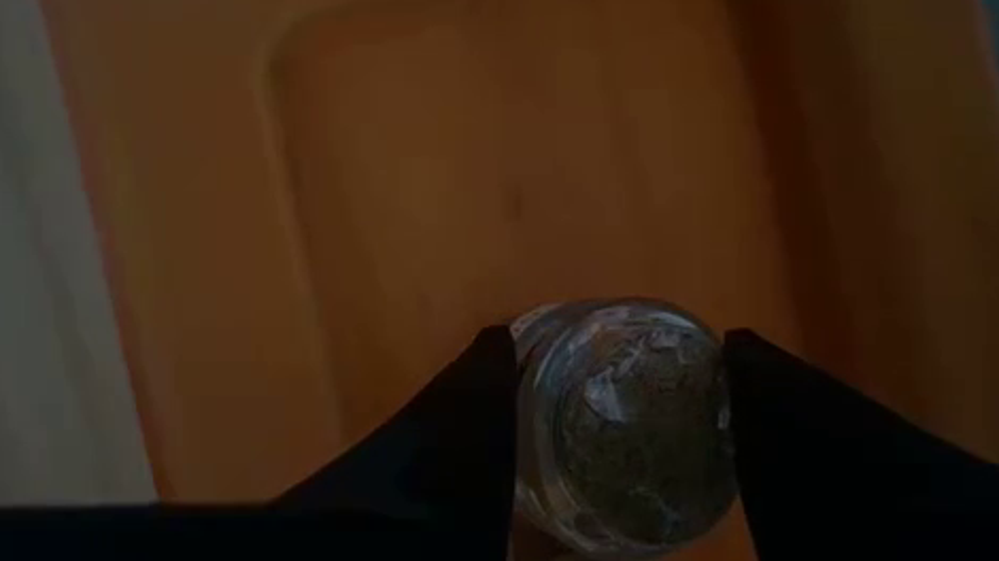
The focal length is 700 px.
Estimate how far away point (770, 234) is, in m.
0.166
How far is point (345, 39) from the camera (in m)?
0.155
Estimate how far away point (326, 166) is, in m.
0.154
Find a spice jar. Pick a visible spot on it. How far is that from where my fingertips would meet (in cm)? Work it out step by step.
Where the fingertips would meet: pixel (630, 358), depth ~ 10.9 cm
Spice jar: pixel (625, 485), depth ~ 9.6 cm
Ahead = object depth - fingertip depth = 9.6 - 10.9 = -1.3 cm
Right of the fingertips ~ -0.2 cm
Down from the fingertips ~ 1.6 cm
Total distance = sqrt(ahead**2 + right**2 + down**2) = sqrt((-1.3)**2 + (-0.2)**2 + 1.6**2) = 2.1 cm
